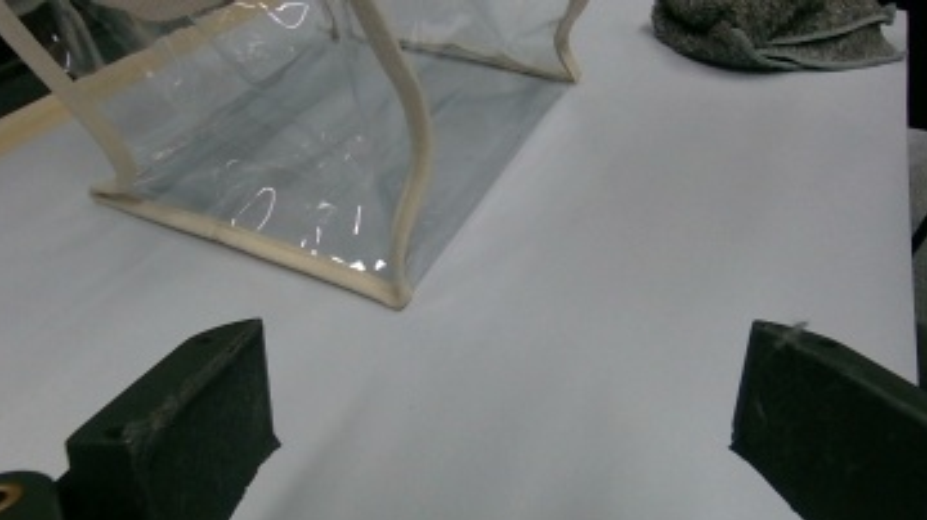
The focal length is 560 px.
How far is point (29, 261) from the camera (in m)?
0.29
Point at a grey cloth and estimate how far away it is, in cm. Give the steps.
Location: (755, 34)
Opposite edges: (657, 34), (881, 34)
Apparent size = 881 - 657 = 224 px
Actual size ~ 16.0 cm
Depth = focal length * actual size / apparent size = 560 * 16.0 / 224 = 40.0 cm
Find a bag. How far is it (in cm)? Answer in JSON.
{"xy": [310, 124], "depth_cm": 36.8}
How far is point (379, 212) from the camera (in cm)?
30.8
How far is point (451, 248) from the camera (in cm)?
28.8
